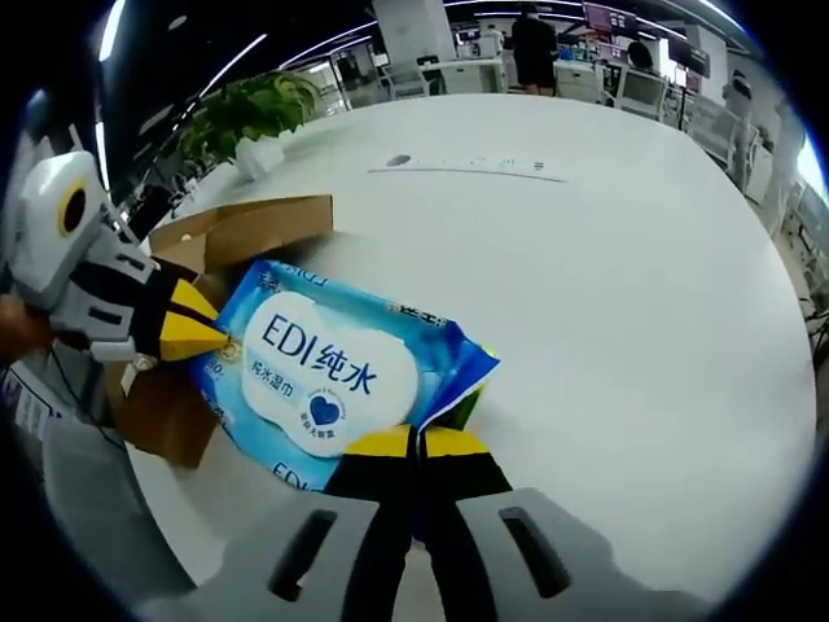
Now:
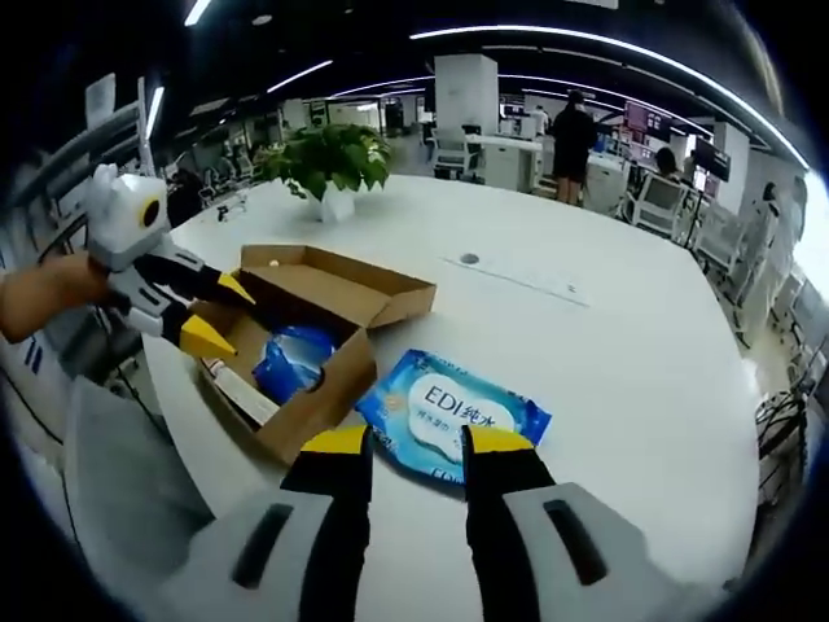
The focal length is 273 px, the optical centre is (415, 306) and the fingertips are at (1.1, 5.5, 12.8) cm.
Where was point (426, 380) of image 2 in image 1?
[270, 305]
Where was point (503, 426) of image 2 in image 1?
[395, 385]
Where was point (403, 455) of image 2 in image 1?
[241, 436]
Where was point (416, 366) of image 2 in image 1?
[263, 286]
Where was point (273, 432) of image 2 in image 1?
[132, 423]
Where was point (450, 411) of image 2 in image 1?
[296, 358]
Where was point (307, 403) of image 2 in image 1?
[154, 383]
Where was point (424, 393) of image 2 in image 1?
[262, 329]
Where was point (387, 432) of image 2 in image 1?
[218, 399]
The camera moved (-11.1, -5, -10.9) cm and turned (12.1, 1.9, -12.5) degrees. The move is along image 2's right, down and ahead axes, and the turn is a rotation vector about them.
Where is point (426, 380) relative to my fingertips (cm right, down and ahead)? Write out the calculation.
Match in image 1: (270, 305)
Lens distortion: small
With the camera's turn undone = (270, 305) rotated by (-12.1, -1.9, 12.5) degrees = (254, 330)
Shift in x = 254 − 426 = -172 px
Pixels from centre = 254 − 415 = -161 px
Depth = (focal length × move right − pixels from centre × move ahead) ÷ shift = (273 × (-11.1) − (-161) × (-10.9)) ÷ (-172) = (-3030.3 − 1754.9) ÷ (-172) = -4785.2 ÷ (-172) = 27.8 cm
Right of the camera ≈ 1.2 cm
Down from the camera ≈ 7.8 cm
Offset = (right, down, depth) − fingertips = (1.2, 7.8, 27.8) − (1.1, 5.5, 12.8) = (0.1, 2.3, 15.0) cm
Would closing now pinch that exact spot? no
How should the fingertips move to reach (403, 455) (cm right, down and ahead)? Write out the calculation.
Match in image 1: (241, 436)
Lens distortion: too large to triangulate
Estimated depth ≈ 22.6 cm
Right of the camera ≈ -1.1 cm
Down from the camera ≈ 13.8 cm
Offset = (right, down, depth) − fingertips = (-1.1, 13.8, 22.6) − (1.1, 5.5, 12.8) = (-2.2, 8.3, 9.8) cm
Would closing now pinch that exact spot? no
